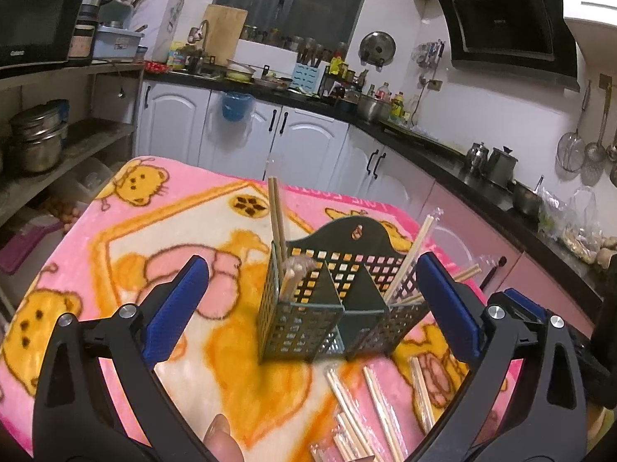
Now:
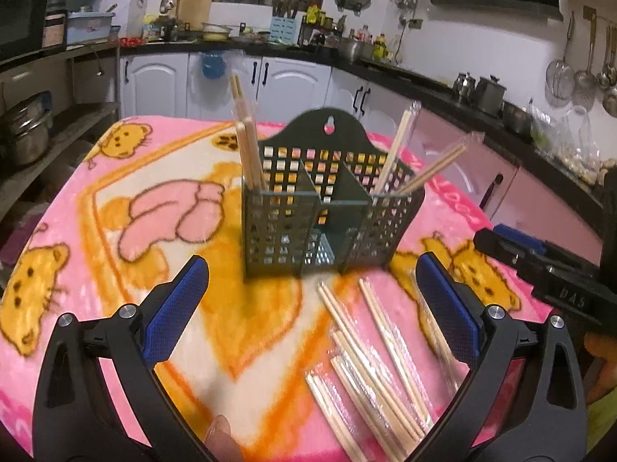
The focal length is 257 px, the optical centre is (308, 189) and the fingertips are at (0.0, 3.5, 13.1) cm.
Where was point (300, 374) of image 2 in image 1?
[306, 448]
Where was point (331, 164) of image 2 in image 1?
[352, 265]
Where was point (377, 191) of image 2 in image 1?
[391, 290]
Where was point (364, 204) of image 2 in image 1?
[380, 312]
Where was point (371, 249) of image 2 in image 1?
[378, 341]
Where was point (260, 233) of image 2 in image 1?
[283, 331]
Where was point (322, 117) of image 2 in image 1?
[351, 224]
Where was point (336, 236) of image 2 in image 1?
[348, 329]
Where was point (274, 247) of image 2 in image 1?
[292, 341]
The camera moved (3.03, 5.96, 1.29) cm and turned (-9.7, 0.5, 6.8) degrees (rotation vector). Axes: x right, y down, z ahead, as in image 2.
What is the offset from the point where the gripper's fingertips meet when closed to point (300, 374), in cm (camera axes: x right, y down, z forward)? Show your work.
Same point in image 1: (306, 448)
Lens distortion: too large to triangulate
Depth ~ 17.2 cm
Right of the camera ~ -0.6 cm
Down from the camera ~ 15.3 cm
From the fingertips = (right, down, depth) - fingertips = (-0.6, 15.3, 17.2) - (0.0, 3.5, 13.1) = (-0.6, 11.8, 4.1) cm
Between the fingers? no
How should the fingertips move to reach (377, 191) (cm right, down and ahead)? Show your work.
Same point in image 1: (391, 290)
Lens distortion: too large to triangulate
Depth ~ 28.5 cm
Right of the camera ~ 7.9 cm
Down from the camera ~ 0.2 cm
From the fingertips = (right, down, depth) - fingertips = (7.9, 0.2, 28.5) - (0.0, 3.5, 13.1) = (7.9, -3.3, 15.4) cm
Between the fingers? no
